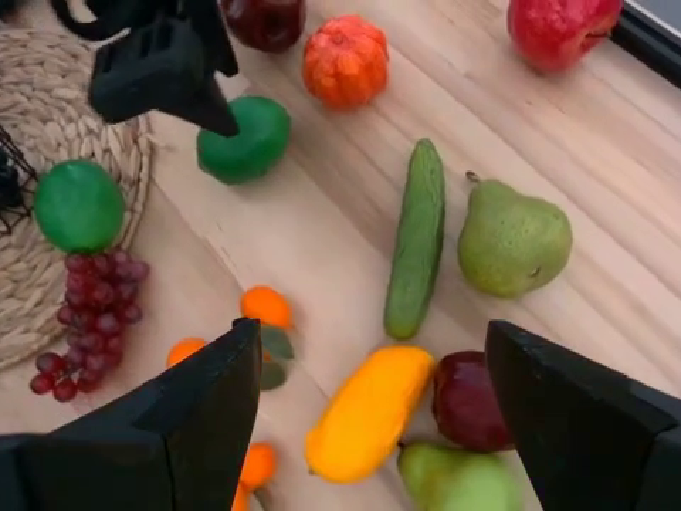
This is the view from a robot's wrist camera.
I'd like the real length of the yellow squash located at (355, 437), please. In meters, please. A ruler laid along the yellow squash located at (355, 437) would read about 0.113 m.
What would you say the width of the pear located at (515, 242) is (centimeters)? In reality, the pear located at (515, 242) is 7.6 cm wide.
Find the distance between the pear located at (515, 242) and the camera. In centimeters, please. The pear located at (515, 242) appears at a camera distance of 30.8 cm.
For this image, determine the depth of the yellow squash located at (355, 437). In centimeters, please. In this image, the depth of the yellow squash located at (355, 437) is roughly 31.7 cm.
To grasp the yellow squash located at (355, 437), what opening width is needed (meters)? The physical width of the yellow squash located at (355, 437) comes out to 0.054 m.
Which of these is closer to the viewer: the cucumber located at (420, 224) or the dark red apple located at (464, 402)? Weighing the cucumber located at (420, 224) against the dark red apple located at (464, 402) for camera distance, the nearer is the dark red apple.
